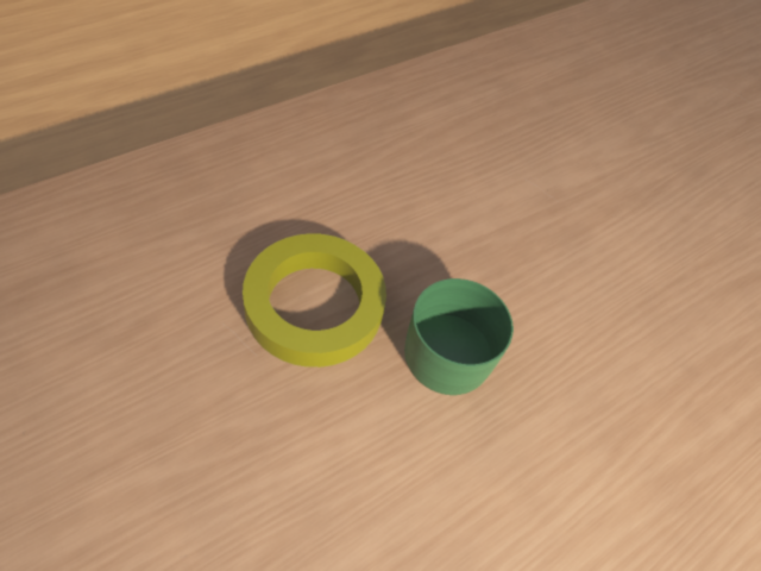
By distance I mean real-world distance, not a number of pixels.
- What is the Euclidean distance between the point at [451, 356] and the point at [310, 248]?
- approximately 14.7 cm
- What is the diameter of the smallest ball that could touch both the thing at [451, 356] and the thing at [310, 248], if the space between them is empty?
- approximately 2.3 cm
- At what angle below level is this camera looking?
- approximately 55 deg
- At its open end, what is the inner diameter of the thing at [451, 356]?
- approximately 7.3 cm
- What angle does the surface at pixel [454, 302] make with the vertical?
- approximately 2 deg
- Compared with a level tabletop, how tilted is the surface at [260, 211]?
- approximately 0 deg
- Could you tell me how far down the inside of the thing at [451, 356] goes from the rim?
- approximately 5.0 cm
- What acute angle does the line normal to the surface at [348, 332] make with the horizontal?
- approximately 90 deg
